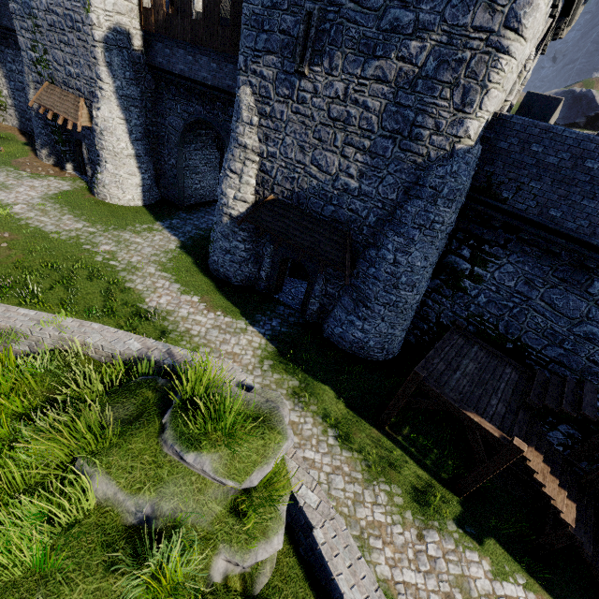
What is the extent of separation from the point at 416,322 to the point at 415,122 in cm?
871

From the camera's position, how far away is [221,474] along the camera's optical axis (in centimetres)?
405

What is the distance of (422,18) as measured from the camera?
8695 mm

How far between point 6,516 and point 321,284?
12.3 metres

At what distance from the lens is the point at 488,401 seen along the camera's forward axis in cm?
917

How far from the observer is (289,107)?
1191 centimetres

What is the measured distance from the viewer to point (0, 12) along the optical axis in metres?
21.6

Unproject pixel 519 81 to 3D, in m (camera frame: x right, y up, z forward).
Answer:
(7.64, 7.54, 10.38)

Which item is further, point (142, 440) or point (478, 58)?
point (478, 58)

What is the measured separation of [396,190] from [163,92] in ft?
58.1

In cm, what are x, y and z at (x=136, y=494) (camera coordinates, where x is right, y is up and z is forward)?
(-213, -254, 390)

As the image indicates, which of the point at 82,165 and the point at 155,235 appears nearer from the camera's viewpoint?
the point at 155,235

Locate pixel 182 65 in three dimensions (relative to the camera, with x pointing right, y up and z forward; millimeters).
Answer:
(-6747, 13467, 17203)

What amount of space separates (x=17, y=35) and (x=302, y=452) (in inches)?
1235

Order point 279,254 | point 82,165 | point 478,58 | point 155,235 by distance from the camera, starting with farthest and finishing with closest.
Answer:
point 82,165 > point 155,235 > point 279,254 > point 478,58

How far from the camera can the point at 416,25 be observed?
8844 mm

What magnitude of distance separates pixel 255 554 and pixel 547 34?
18.4 meters

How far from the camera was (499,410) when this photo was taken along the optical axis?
8.99m

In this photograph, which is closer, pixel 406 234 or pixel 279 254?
pixel 406 234

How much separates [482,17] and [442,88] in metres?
1.67

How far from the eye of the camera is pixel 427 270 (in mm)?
11516

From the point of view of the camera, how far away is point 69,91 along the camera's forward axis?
19422 mm

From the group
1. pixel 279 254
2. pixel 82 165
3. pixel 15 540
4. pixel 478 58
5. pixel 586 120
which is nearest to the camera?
pixel 15 540
